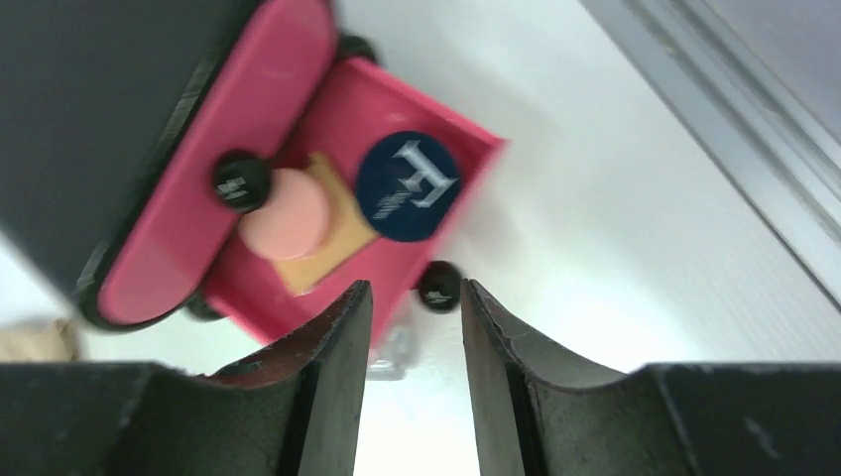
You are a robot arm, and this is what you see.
(1) How much approach distance remains between the fingertips and the small dark round jar at pixel (x=407, y=185)?
Solution: 9.2 centimetres
(2) Is the fingertip distance to the salmon-pink round puff at pixel (x=286, y=215) shorter than 9 centimetres? (Y/N)
Solution: N
(3) Which direction and how far sideways to align the fingertips with the small dark round jar at pixel (x=407, y=185)?
Solution: Left by 0.5 centimetres
